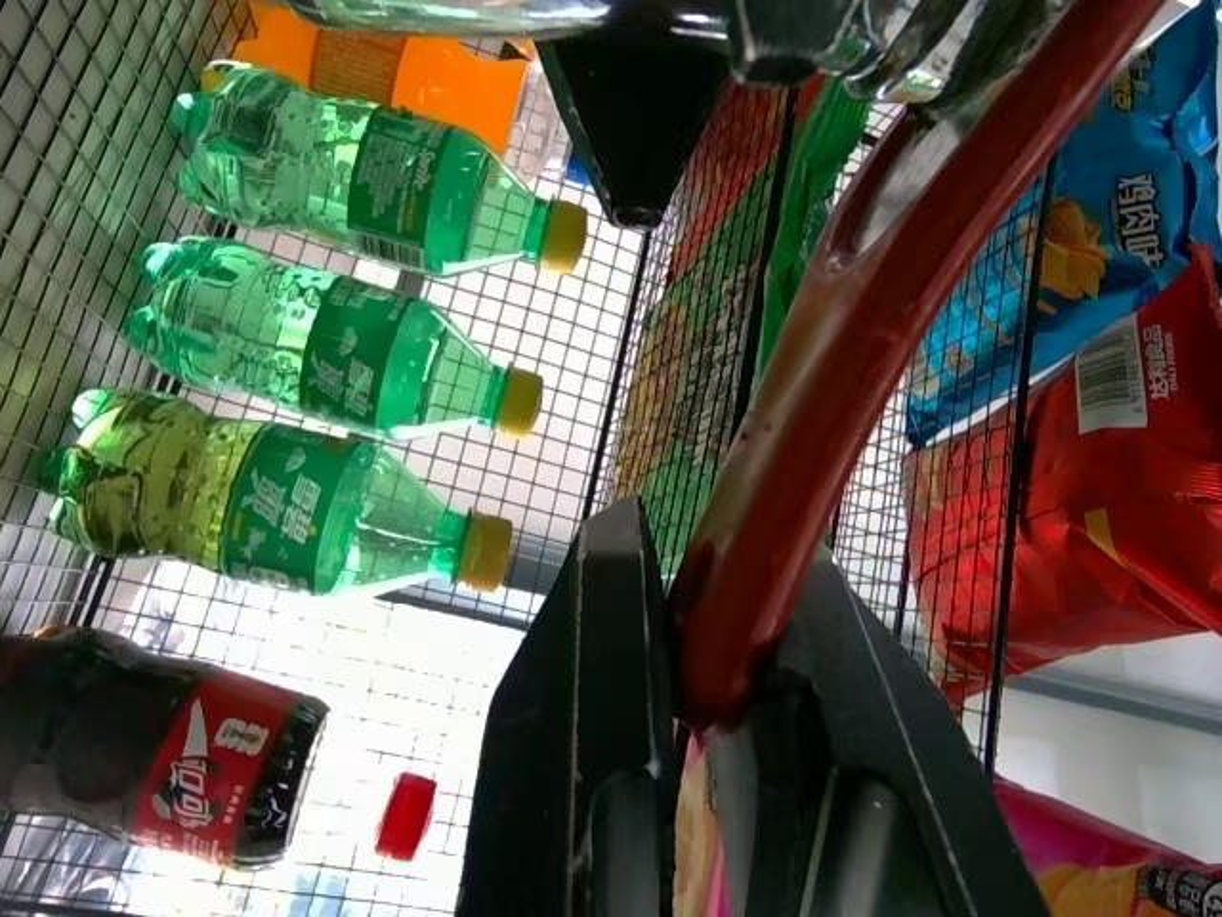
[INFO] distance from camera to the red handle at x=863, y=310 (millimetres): 57
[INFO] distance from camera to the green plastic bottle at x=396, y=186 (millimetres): 286
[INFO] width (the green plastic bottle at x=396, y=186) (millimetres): 56
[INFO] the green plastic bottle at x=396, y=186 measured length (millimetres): 161
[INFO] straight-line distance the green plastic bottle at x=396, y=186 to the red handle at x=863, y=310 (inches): 10
